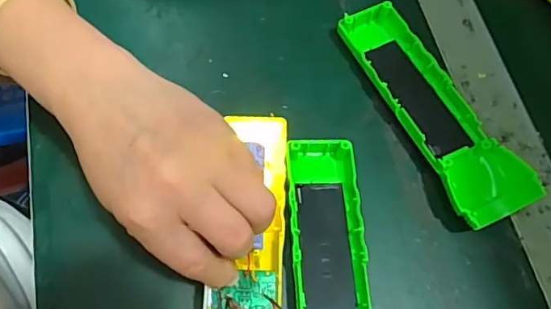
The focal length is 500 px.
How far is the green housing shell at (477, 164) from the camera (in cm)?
33.1
